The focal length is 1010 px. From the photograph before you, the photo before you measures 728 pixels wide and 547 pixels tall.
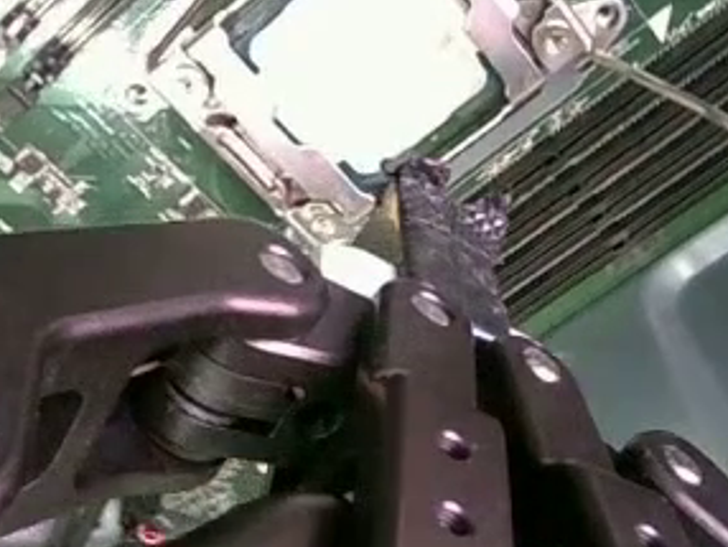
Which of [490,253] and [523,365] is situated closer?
[523,365]

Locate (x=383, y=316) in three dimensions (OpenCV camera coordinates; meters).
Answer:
(0.002, 0.005, 0.113)

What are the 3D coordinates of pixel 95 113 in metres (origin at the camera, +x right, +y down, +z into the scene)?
(-0.063, -0.038, 0.238)

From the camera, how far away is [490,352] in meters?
0.123

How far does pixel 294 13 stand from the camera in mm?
221

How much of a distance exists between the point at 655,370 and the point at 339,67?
4.02 inches

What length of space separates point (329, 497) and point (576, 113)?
17.4 centimetres

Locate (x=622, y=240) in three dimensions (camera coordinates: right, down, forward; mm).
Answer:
(65, -8, 257)

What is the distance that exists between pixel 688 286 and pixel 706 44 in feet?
0.198

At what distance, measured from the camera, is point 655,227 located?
0.840 feet

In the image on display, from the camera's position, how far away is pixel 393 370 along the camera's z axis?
0.101m

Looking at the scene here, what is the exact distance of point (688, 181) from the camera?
251 mm

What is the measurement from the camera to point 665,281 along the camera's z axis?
261 millimetres

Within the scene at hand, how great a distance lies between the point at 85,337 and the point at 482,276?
6.8cm

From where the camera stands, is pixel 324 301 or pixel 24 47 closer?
pixel 324 301

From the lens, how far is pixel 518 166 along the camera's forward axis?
247mm

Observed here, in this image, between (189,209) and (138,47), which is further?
(189,209)

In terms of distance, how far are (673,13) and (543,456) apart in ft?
0.519

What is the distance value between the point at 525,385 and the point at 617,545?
0.101 ft

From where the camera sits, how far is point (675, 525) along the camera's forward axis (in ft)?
0.323

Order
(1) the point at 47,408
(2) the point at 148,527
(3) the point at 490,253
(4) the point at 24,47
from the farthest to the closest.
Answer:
(2) the point at 148,527 → (4) the point at 24,47 → (3) the point at 490,253 → (1) the point at 47,408

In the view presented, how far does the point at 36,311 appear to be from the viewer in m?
0.085

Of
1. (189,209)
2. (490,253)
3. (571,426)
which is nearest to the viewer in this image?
(571,426)
